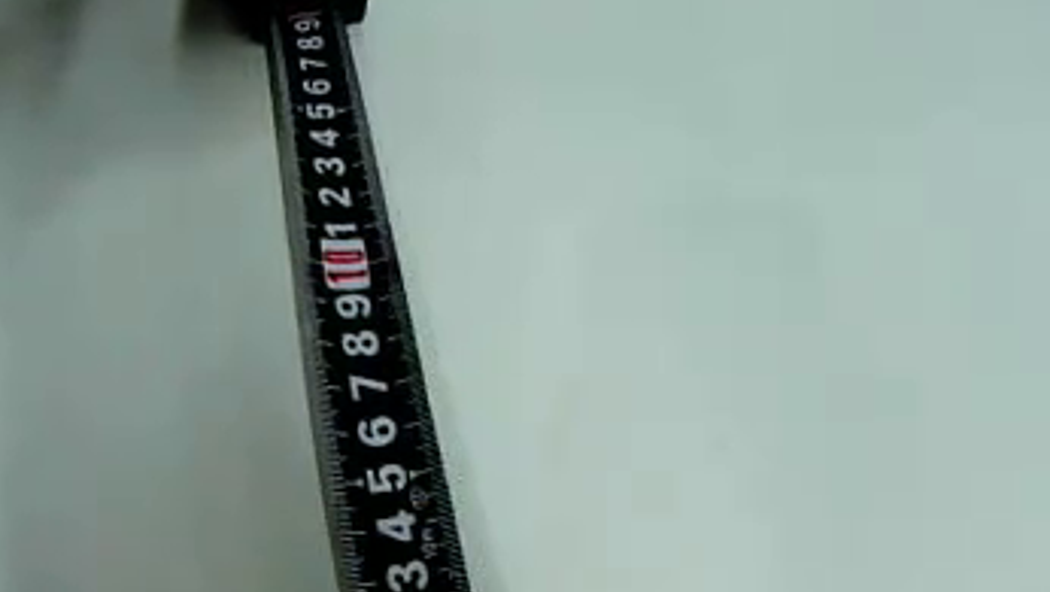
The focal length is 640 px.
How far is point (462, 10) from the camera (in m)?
0.178
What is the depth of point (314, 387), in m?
0.130
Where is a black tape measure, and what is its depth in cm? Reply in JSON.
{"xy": [386, 493], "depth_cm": 11.8}
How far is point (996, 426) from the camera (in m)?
0.135
